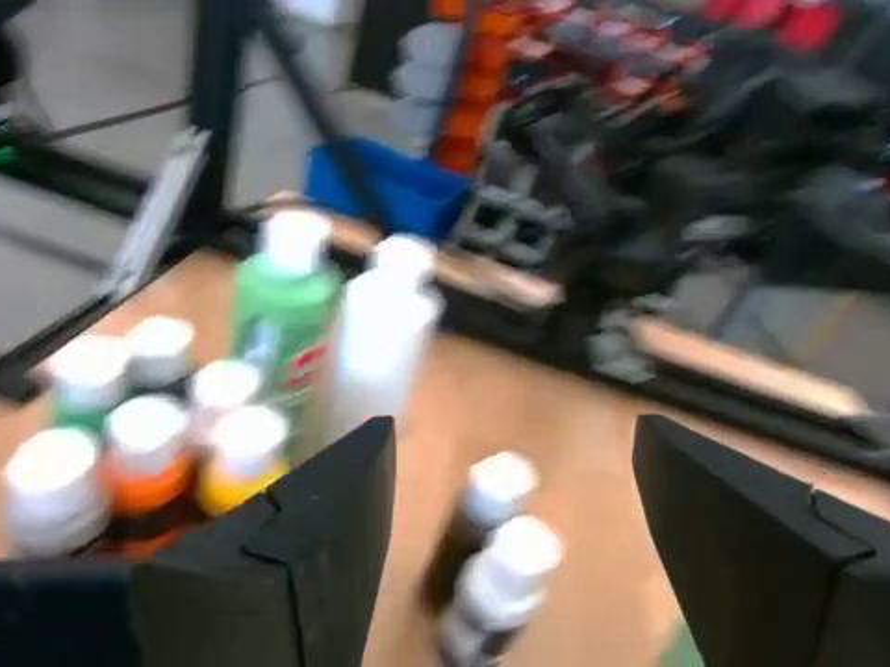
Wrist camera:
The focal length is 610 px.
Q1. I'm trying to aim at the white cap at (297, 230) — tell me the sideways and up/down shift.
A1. 3 inches to the left, then 0 inches up

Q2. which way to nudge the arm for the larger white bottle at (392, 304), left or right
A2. left

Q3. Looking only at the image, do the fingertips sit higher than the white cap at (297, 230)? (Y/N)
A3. N

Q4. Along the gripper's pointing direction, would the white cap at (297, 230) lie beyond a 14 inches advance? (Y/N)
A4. N

